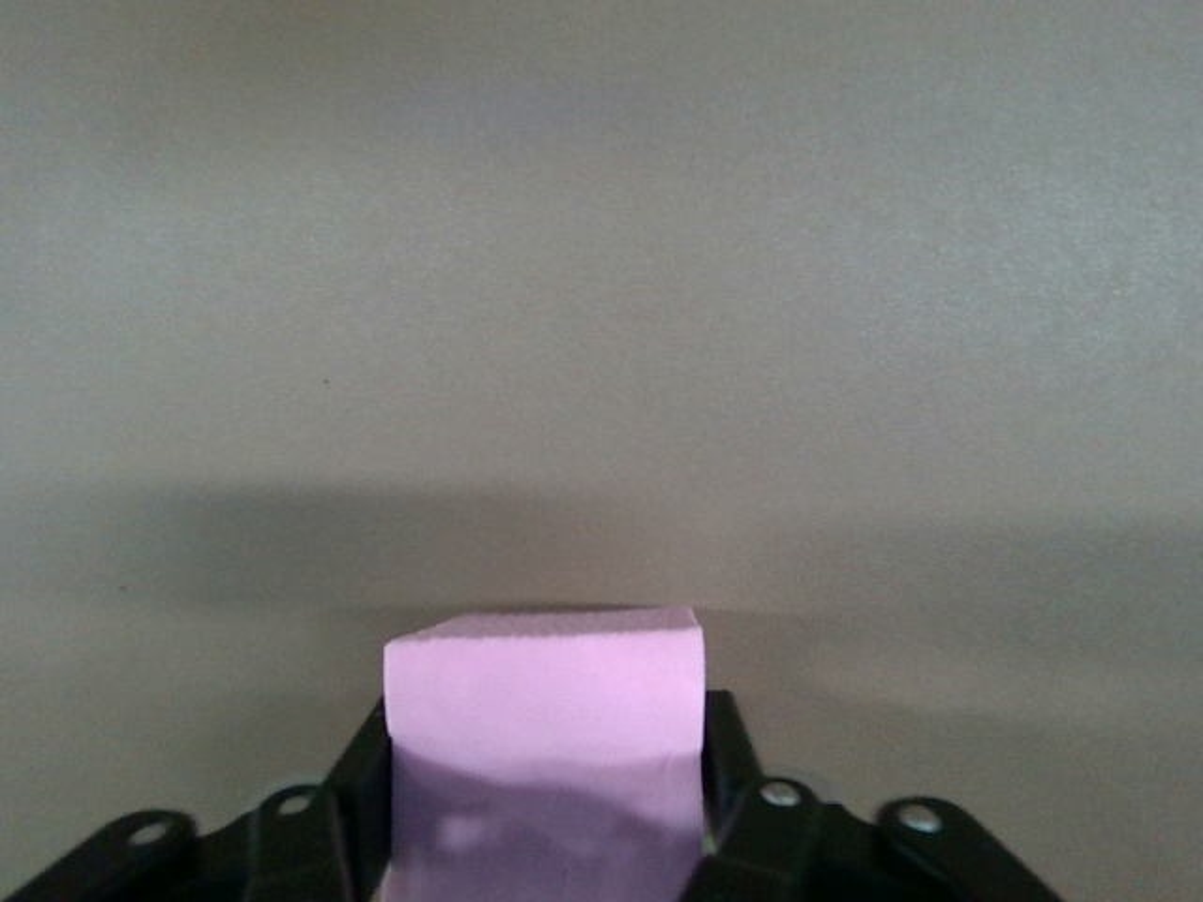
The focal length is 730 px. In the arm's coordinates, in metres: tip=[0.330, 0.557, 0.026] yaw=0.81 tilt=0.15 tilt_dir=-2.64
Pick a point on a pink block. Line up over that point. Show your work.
Pink block: pixel (544, 752)
Going straight down, the gripper lands at: (558, 718)
Gap right in the image ≈ 0.005 m
Gap up in the image ≈ 0.012 m (measured parallel to the ground, though from here the point appears below the landing spot)
Image right, in the arm's axes = (cos(yaw), sin(yaw)) = (cos(0.81), sin(0.81)) = (0.689, 0.724)
Image up, in the arm's axes = (-sin(yaw), cos(yaw)) = (-0.724, 0.689)
Move = gap right * image right + gap up * image up = 0.005 * (0.689, 0.724) + 0.012 * (-0.724, 0.689) = (-0.005, 0.012) m
New position = tip + move = (0.330, 0.557) + (-0.005, 0.012) = (0.325, 0.569) m
Length of the move = sqrt((-0.005)^2 + 0.012^2) = 0.013 m
Already lined up (within 0.02 m)? 0.013 < 0.02, so yes
